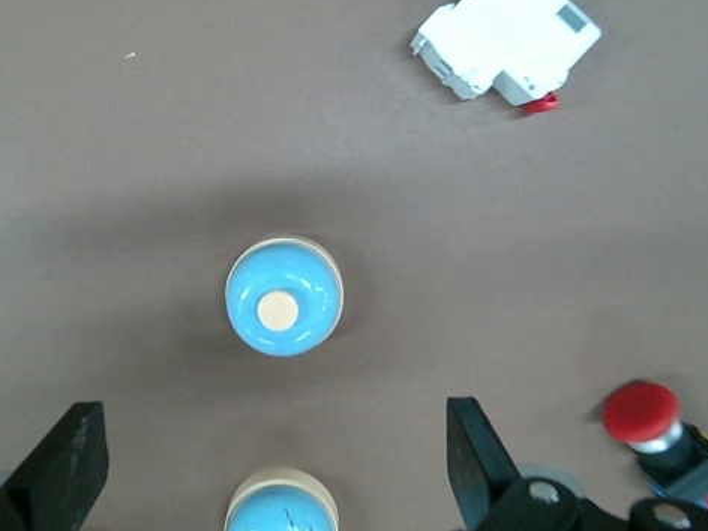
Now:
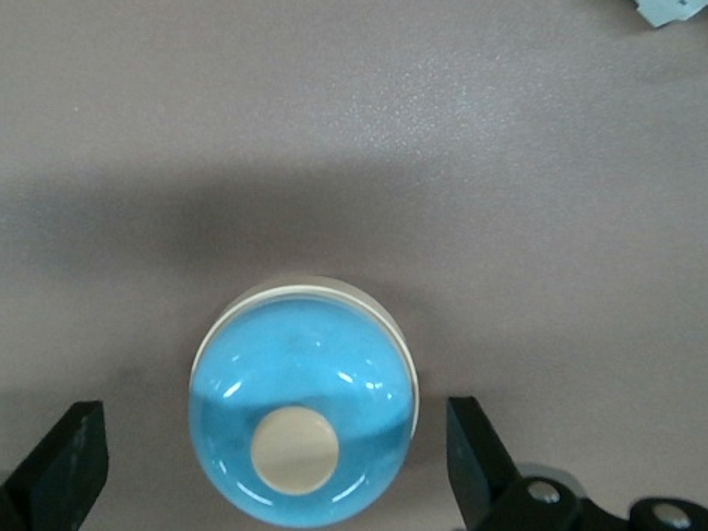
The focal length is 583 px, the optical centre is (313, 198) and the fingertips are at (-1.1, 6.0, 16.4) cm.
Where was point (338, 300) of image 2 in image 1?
[301, 245]
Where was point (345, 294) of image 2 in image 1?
[305, 242]
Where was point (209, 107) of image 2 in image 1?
[230, 147]
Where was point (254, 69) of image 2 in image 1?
[254, 126]
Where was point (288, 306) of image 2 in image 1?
[275, 247]
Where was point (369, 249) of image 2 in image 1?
[317, 220]
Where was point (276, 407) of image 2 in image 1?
[269, 292]
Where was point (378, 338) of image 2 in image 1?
[321, 264]
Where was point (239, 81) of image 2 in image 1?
[246, 133]
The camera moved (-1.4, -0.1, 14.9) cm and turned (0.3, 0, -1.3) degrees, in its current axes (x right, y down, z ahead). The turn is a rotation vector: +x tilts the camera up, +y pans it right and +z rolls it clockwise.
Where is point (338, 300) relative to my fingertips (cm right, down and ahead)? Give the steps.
Match in image 1: (301, 245)
Lens distortion: small
Corrected for the turn = (301, 245) rotated by (-0.3, 0, 1.3) degrees = (300, 248)
Disparity in y = 248 − 300 = -52 px
Pixels from centre = 248 − 198 = 50 px
Depth = (focal length × move down − pixels from centre × move ahead) ÷ disparity = (583 × (-0.1) − 50 × 14.9) ÷ (-52) = (-58.3 − 745) ÷ (-52) = -803.3 ÷ (-52) = 15.4 cm
Right of the camera = (x − centre x) × depth ÷ focal length = (338 − 313) × 15.4 ÷ 583 = 0.7 cm
Down from the camera = (y − centre y) × depth ÷ focal length = (300 − 198) × 15.4 ÷ 583 = 2.7 cm
Offset = (right, down, depth) − fingertips = (0.7, 2.7, 15.4) − (-1.1, 6.0, 16.4) = (1.8, -3.3, -1.0) cm
Is that point where the fingertips would close? no
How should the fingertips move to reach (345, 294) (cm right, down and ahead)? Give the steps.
Match in image 1: (305, 242)
Lens distortion: small
Corrected for the turn = (305, 242) rotated by (-0.3, 0, 1.3) degrees = (304, 245)
Disparity in y = 245 − 294 = -49 px
Pixels from centre = 245 − 198 = 47 px
Depth = (focal length × move down − pixels from centre × move ahead) ÷ disparity = (583 × (-0.1) − 47 × 14.9) ÷ (-49) = (-58.3 − 700.3) ÷ (-49) = -758.6 ÷ (-49) = 15.5 cm
Right of the camera = (x − centre x) × depth ÷ focal length = (345 − 313) × 15.5 ÷ 583 = 0.9 cm
Down from the camera = (y − centre y) × depth ÷ focal length = (294 − 198) × 15.5 ÷ 583 = 2.6 cm
Offset = (right, down, depth) − fingertips = (0.9, 2.6, 15.5) − (-1.1, 6.0, 16.4) = (2.0, -3.4, -0.9) cm
Is that point where the fingertips would close? no
